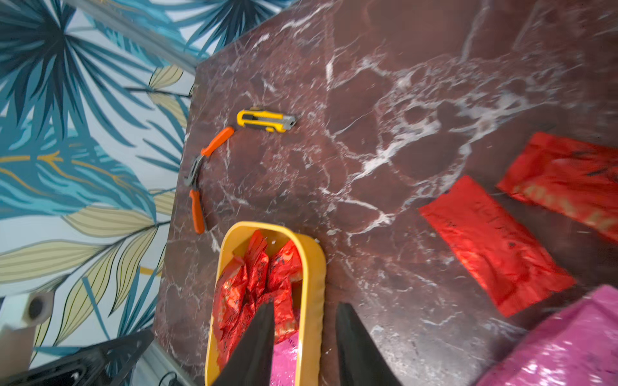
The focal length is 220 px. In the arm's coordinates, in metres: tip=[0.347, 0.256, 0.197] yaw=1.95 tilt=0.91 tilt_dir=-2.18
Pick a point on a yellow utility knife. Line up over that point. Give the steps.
Yellow utility knife: at (256, 118)
Where the gripper would land: (401, 277)
Error right in the picture ≈ -0.225 m
Error up in the picture ≈ 0.251 m
Picture right, in the arm's axes = (cos(yaw), sin(yaw)) = (cos(1.95), sin(1.95)) = (-0.370, 0.929)
Picture up, in the arm's axes = (-sin(yaw), cos(yaw)) = (-0.929, -0.370)
Move = error right · picture right + error up · picture up = -0.225 · (-0.370, 0.929) + 0.251 · (-0.929, -0.370) = (-0.150, -0.302) m
New position = tip + move = (0.347, 0.256) + (-0.150, -0.302) = (0.197, -0.046) m
Distance to move = √((-0.150)² + (-0.302)²) = 0.337 m
Lined up before moving (within 0.02 m)? 0.337 ≥ 0.02, so no
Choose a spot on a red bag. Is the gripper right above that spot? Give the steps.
Red bag: at (499, 251)
Where the gripper would land: (401, 277)
Error right in the picture ≈ 0.084 m
Error up in the picture ≈ 0.026 m
Picture right, in the arm's axes = (cos(yaw), sin(yaw)) = (cos(1.95), sin(1.95)) = (-0.370, 0.929)
Picture up, in the arm's axes = (-sin(yaw), cos(yaw)) = (-0.929, -0.370)
Move = error right · picture right + error up · picture up = 0.084 · (-0.370, 0.929) + 0.026 · (-0.929, -0.370) = (-0.055, 0.068) m
New position = tip + move = (0.347, 0.256) + (-0.055, 0.068) = (0.292, 0.324) m
Distance to move = √((-0.055)² + 0.068²) = 0.087 m
Lined up (within 0.02 m)? 0.087 ≥ 0.02, so no
